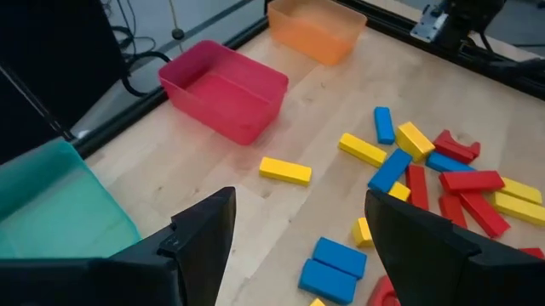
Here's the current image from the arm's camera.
In relation to the teal bin at (x=65, y=221), is the red bin at (x=222, y=87) right or left in the image?
Options: right | left

right

Moving the red bin at (x=222, y=87) so it sits at the teal bin at (x=65, y=221): farther from the camera, or closer to the camera?
Options: closer | farther

closer

Assuming the teal bin at (x=65, y=221) stays put, should the red bin at (x=222, y=87) be carried down or up in the picture to reach it?
Options: up | down

down

